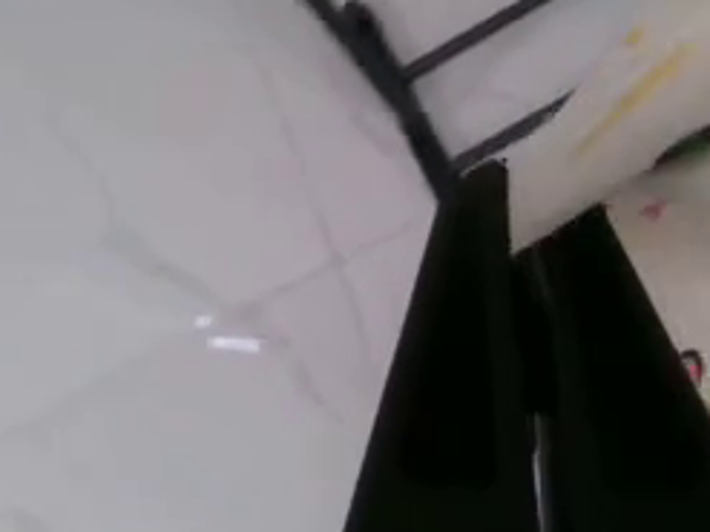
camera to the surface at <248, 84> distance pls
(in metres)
1.245 metres.
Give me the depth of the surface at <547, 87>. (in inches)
43.4 inches.
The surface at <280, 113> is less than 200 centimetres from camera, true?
Yes.
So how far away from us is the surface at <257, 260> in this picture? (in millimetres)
1175 millimetres.
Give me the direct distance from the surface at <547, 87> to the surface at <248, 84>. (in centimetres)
39.8 centimetres.
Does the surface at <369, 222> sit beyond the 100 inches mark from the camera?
No.
